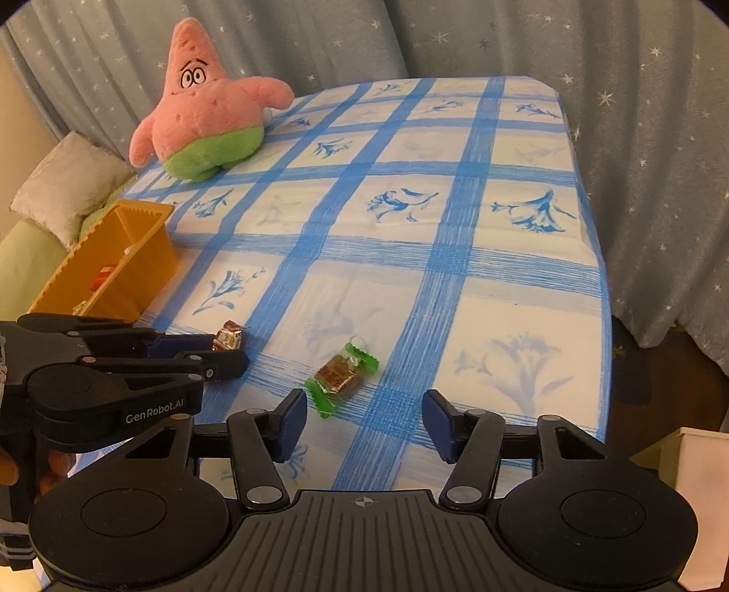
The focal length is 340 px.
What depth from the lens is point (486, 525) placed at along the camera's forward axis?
4.9 cm

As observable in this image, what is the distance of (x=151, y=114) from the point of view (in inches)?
13.81

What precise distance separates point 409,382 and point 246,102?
41.3 centimetres

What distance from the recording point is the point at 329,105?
1.607 ft

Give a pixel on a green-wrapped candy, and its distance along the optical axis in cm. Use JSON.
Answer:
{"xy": [342, 378], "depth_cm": 17.9}

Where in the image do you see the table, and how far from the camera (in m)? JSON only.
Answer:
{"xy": [205, 262], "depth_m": 0.309}

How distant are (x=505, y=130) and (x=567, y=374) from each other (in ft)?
0.922

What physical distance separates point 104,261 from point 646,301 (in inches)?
46.43

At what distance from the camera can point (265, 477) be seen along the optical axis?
0.206 ft

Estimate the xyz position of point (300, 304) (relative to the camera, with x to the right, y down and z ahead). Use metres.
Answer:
(-0.045, -0.008, 0.239)

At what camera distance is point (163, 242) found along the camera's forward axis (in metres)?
0.284

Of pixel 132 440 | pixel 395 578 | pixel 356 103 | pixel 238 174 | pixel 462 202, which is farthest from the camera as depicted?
pixel 356 103

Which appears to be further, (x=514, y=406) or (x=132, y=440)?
(x=514, y=406)

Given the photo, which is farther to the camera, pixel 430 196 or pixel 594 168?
pixel 594 168

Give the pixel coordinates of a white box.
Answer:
(702, 465)

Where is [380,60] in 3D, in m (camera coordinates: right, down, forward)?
(0.029, -0.447, 0.476)

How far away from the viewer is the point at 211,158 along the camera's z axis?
1.285 ft

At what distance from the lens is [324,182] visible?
32.5 cm

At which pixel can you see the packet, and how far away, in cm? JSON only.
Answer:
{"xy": [230, 337], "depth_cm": 21.6}

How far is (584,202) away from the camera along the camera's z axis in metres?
0.226

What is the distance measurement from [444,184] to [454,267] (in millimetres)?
96
